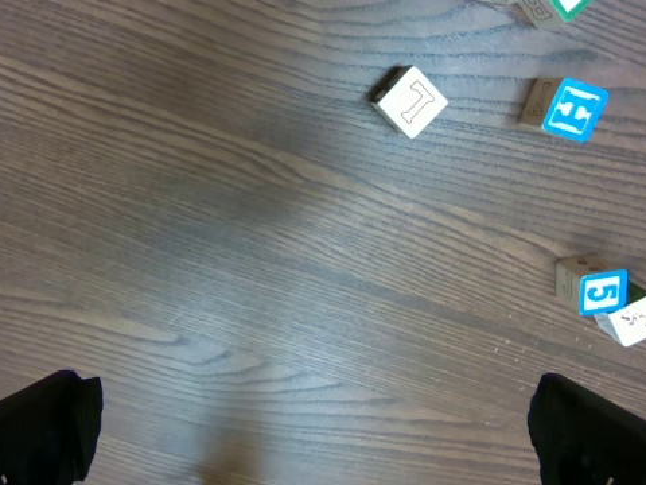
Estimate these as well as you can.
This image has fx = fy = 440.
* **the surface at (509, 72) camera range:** 283 millimetres
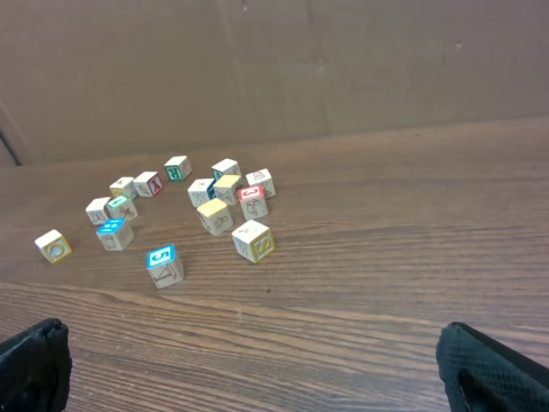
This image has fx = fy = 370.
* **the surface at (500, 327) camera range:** 276 millimetres
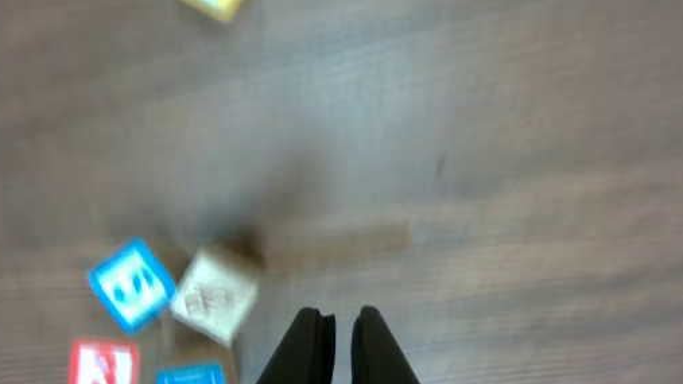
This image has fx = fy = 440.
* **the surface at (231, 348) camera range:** 228 millimetres
